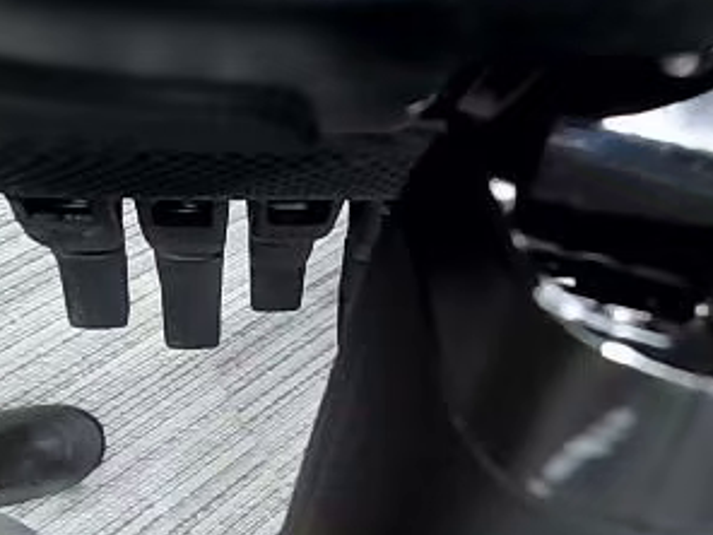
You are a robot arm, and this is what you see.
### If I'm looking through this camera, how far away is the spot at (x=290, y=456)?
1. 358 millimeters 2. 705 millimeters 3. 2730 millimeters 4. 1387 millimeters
2

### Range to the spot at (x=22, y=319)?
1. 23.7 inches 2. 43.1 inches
1

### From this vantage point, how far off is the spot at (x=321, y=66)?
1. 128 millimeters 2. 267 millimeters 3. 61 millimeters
3

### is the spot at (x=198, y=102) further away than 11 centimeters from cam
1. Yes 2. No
2

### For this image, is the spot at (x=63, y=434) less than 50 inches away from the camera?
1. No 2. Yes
2

